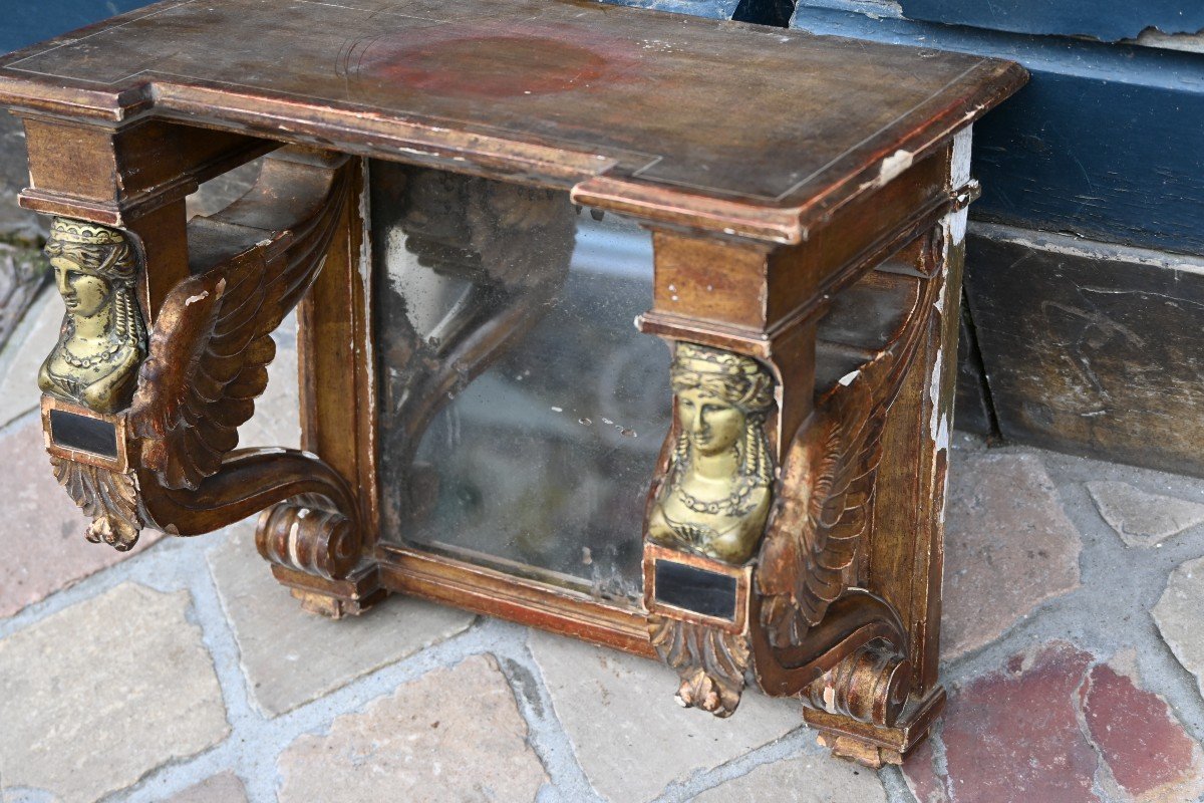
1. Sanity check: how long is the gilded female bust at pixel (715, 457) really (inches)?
My estimate is 5.1in.
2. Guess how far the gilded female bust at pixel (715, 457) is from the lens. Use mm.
Roughly 1616mm from the viewpoint.
